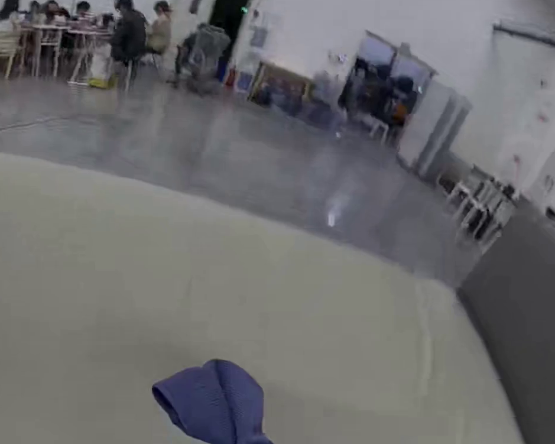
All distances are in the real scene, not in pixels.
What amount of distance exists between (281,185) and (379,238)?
97.4 cm

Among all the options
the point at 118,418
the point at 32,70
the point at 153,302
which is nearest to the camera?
the point at 118,418

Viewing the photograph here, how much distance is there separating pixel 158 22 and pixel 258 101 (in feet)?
7.406

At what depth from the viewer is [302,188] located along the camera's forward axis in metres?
3.148

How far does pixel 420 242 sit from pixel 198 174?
231.1 cm

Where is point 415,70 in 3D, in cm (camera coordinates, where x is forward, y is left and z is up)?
(624.4, -280.7, 318.3)

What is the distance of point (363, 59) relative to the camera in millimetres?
6136

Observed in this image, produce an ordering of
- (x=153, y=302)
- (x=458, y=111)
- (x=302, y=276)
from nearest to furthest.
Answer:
(x=153, y=302), (x=302, y=276), (x=458, y=111)

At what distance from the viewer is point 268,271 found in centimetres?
91.6

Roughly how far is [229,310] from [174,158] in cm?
216.3

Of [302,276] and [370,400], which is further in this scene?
[302,276]

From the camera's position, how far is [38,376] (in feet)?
1.372

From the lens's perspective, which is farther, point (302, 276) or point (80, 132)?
point (80, 132)

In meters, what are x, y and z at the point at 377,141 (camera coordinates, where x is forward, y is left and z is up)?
(7.033, -2.130, 1.783)

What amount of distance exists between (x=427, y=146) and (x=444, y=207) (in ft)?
4.492

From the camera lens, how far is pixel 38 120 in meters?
2.484

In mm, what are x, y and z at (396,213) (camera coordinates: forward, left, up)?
(3806, -1378, 145)

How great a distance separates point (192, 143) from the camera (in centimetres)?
308.5

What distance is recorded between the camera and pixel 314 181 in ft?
11.338

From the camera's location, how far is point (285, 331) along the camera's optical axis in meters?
0.749

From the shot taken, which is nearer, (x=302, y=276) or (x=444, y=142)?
(x=302, y=276)

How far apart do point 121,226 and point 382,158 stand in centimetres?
600.3

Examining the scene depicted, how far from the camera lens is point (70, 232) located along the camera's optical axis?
745 mm
